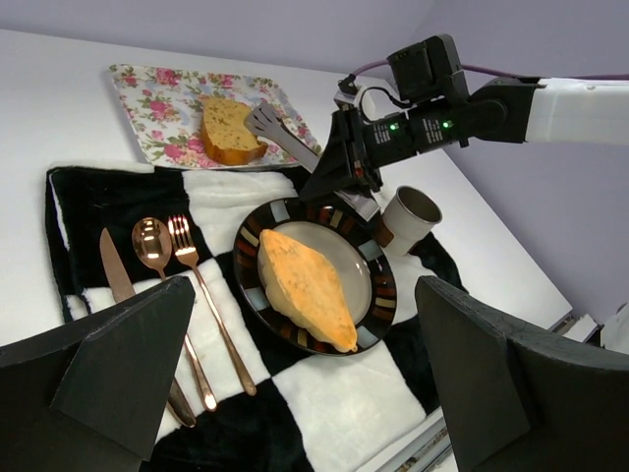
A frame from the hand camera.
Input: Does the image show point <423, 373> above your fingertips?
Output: no
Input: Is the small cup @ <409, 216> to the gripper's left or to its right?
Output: right
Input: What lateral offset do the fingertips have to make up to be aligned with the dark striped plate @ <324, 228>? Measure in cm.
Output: 1.7 right
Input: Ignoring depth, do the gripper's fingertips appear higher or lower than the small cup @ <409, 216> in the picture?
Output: lower
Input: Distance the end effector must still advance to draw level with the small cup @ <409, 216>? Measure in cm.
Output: 27.8
